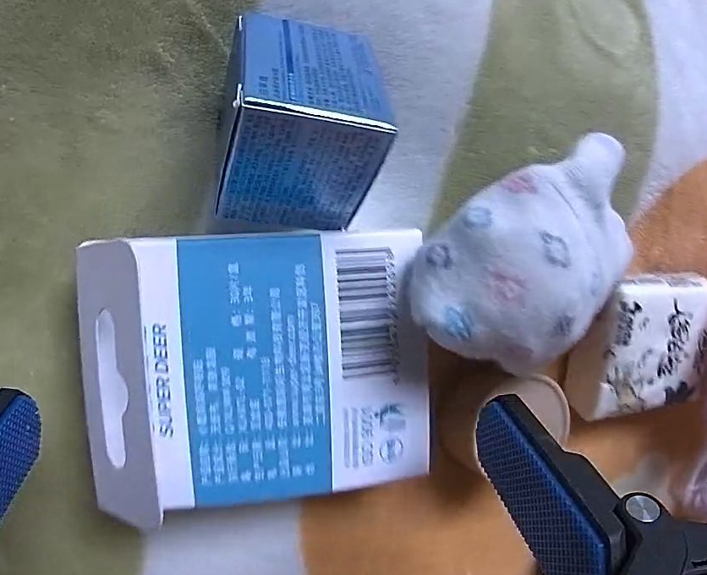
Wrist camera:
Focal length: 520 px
[request] From this vantage point, how far off is the spot at pixel (x=80, y=96)? (Unit: meters)
[reply] ~0.113m
[request] What is the depth value of the spot at pixel (x=53, y=150)? (Unit: meters)
[reply] ~0.113m
[request] Work out how far the spot at pixel (x=263, y=41) is from the camera's viewpoint. (Unit: meters)
[reply] ~0.110m
